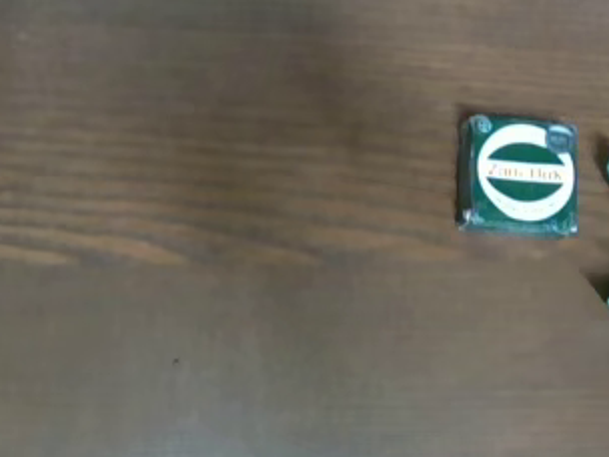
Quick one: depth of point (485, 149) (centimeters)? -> Around 36.6 centimeters.
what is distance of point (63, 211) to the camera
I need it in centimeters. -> Approximately 36.8 centimeters.
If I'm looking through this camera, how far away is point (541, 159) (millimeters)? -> Maybe 364 millimeters.
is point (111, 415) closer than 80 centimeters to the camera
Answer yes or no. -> Yes
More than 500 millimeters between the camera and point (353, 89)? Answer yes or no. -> No
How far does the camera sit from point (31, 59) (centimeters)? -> That's 38.8 centimeters.
